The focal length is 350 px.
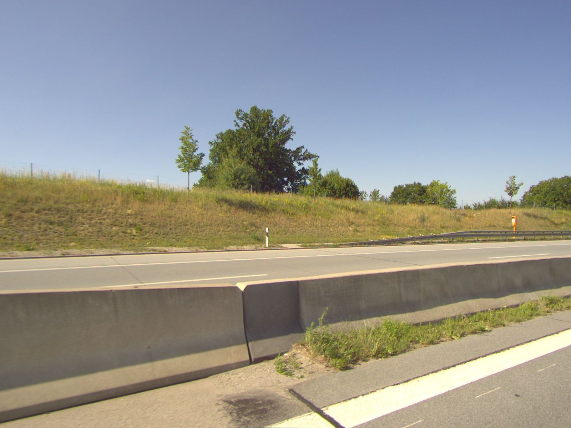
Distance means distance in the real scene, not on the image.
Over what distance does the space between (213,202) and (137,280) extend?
16.8 meters

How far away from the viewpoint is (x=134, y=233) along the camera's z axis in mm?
18603

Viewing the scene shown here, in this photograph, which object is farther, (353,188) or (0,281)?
(353,188)

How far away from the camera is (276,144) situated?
70732mm

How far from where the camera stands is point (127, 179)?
2682 cm

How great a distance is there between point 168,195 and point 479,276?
21094 mm

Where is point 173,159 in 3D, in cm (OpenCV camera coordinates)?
(-828, -387, 2553)

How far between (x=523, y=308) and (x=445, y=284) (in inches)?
56.0

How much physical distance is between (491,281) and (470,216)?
37.1m

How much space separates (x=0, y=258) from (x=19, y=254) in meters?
1.69

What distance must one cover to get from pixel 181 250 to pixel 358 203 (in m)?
21.5

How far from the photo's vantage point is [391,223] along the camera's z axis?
31445 millimetres

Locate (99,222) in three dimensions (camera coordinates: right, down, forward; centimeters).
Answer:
(-1007, 44, 1844)

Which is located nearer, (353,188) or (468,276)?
(468,276)

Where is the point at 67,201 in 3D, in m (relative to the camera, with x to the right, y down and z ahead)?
(-12.29, -0.67, 19.23)

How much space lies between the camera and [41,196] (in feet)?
61.8

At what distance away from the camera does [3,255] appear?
1285 cm

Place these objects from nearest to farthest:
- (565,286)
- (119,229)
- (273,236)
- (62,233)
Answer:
(565,286), (62,233), (119,229), (273,236)

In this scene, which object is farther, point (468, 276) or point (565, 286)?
point (565, 286)

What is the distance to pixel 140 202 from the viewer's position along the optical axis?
21.7 metres

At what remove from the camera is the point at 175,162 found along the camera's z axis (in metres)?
25.1

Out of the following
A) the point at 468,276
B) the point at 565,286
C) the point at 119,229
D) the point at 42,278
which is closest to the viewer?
the point at 468,276

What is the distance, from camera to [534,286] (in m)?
7.05
